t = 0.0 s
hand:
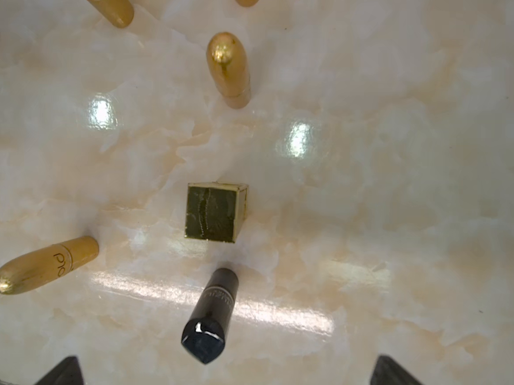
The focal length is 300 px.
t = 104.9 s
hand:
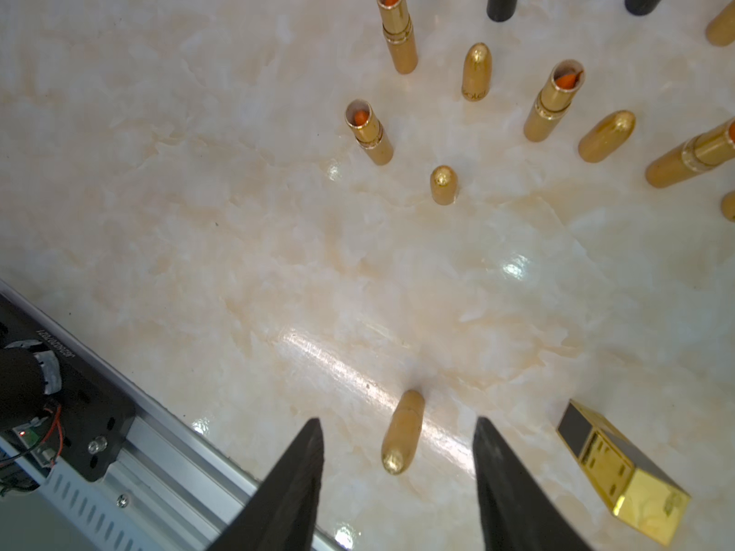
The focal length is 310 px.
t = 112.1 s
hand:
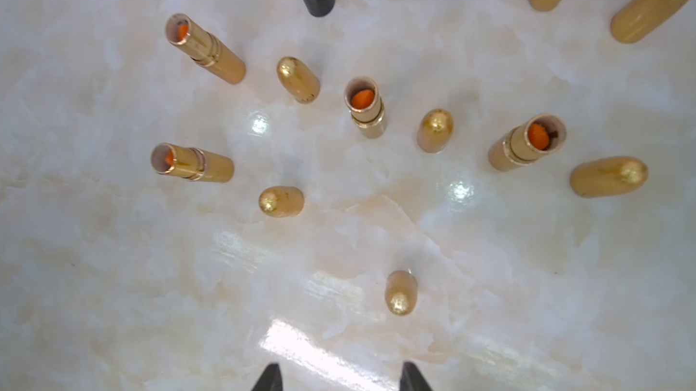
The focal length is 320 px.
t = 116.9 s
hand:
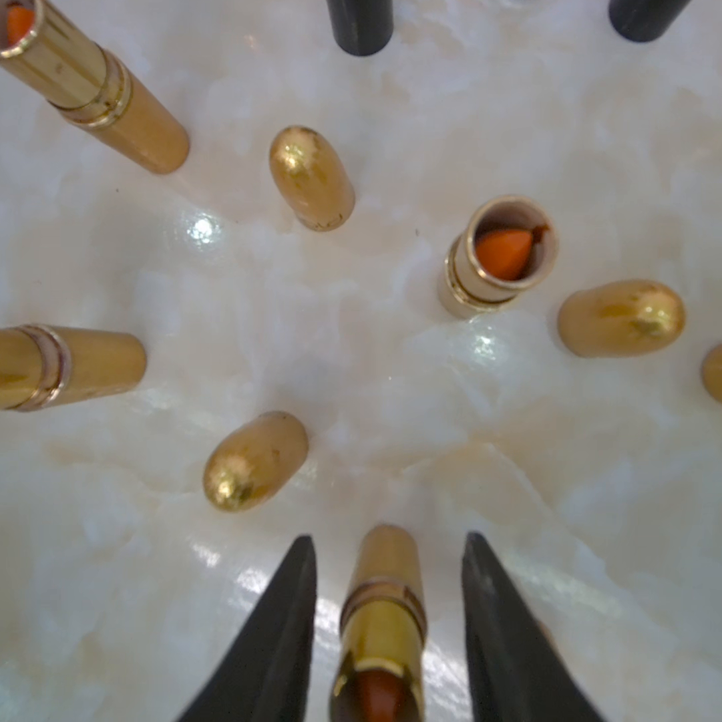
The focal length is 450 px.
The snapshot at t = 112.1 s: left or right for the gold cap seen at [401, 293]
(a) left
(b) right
b
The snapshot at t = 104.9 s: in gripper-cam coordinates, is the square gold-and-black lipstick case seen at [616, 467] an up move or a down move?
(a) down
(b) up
a
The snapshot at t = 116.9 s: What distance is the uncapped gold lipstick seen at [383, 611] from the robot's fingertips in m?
0.009 m
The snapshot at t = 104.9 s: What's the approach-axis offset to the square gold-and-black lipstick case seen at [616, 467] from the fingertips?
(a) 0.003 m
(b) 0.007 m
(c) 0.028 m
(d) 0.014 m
c
